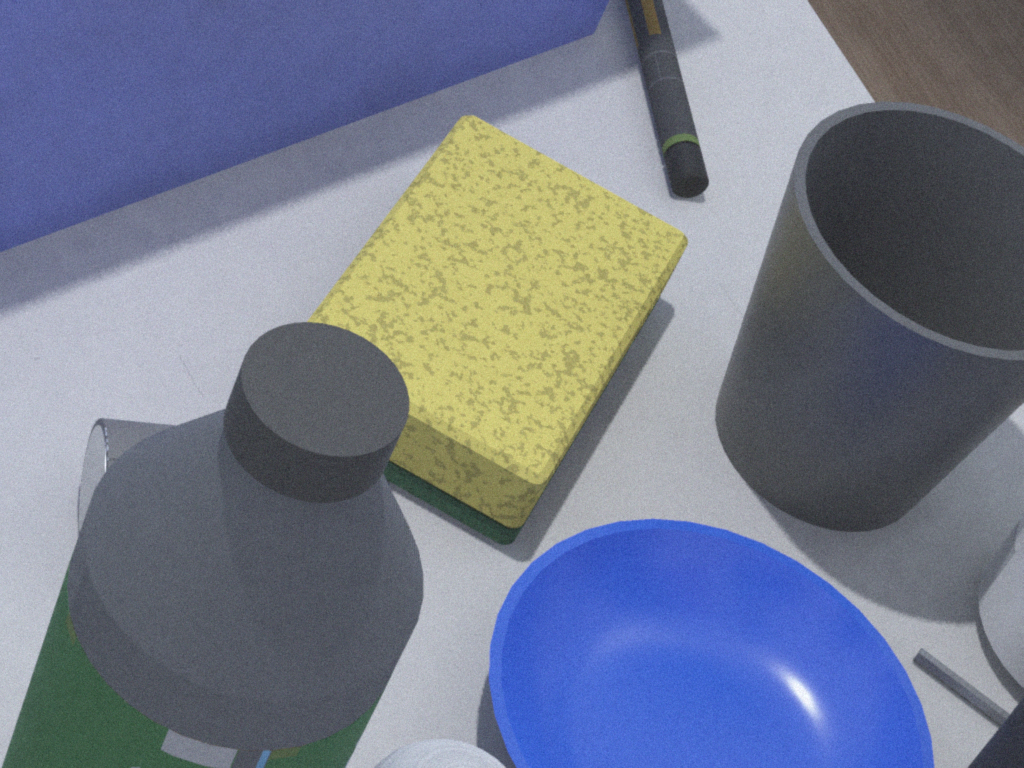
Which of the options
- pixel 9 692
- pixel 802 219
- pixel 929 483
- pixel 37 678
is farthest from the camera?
pixel 929 483

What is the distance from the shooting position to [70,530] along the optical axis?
62.6 centimetres

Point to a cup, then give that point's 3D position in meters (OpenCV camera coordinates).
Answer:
(852, 366), at (0.083, -0.004, 0.652)

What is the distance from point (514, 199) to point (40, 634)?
0.182m

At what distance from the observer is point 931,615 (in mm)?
697

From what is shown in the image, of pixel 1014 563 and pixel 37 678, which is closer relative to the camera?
pixel 37 678

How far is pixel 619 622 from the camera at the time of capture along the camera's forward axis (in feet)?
2.145

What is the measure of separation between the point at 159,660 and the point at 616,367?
0.251 m

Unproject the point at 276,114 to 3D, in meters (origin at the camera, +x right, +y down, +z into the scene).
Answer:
(-0.063, -0.072, 0.717)

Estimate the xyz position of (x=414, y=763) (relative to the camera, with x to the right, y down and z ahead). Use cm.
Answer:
(-2.1, 8.1, 57.0)

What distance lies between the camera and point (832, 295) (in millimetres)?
644

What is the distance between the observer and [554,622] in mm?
641

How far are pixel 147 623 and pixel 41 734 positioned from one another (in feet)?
0.180

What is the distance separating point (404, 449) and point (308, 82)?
11.7 centimetres

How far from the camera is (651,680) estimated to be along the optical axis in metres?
0.647

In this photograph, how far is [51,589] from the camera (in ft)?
2.014

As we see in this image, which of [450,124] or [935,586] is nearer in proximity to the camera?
[935,586]

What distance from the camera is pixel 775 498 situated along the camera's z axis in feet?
2.303
